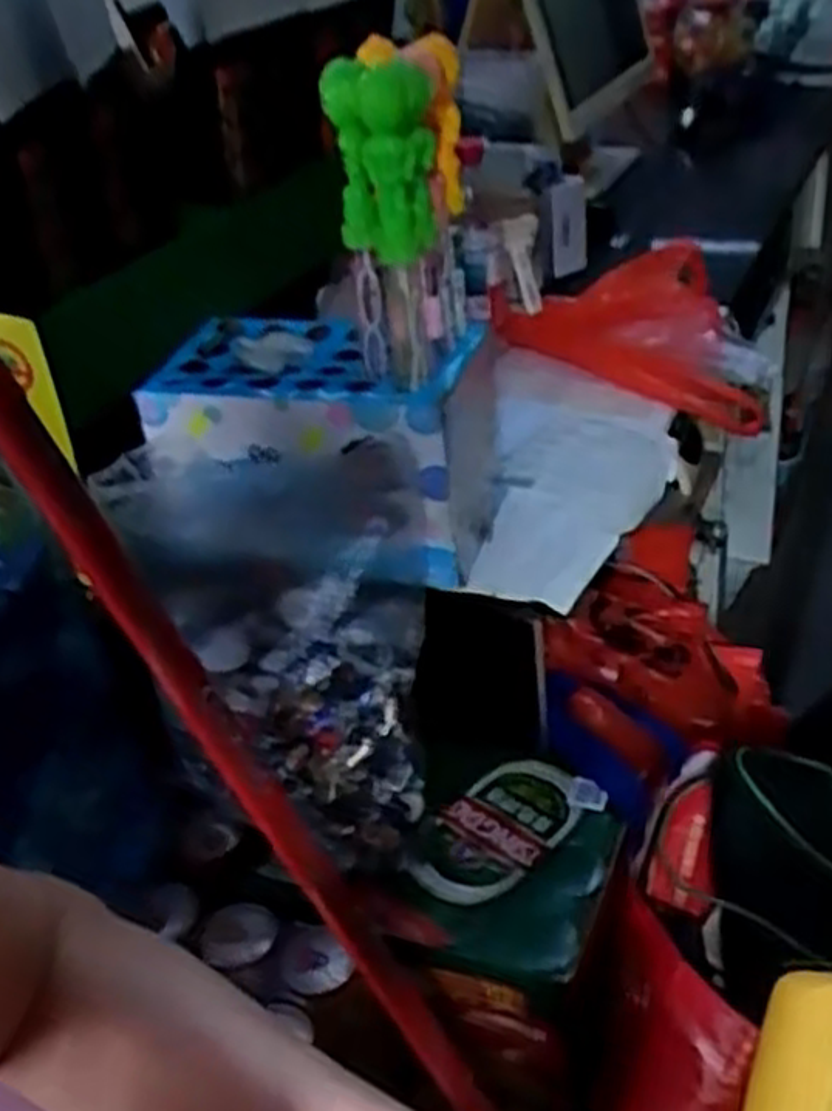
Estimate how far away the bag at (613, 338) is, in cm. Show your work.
Edge pixels: (491, 299), (768, 411)
Real size ≈ 29.0 cm
Size in pixels = √((768 - 491)² + (411 - 299)²) = 299 px
Focal length ≈ 1110 px
Distance from the camera = focal length · real size / size in pixels = 1110 · 29.0 / 299 = 107.7 cm
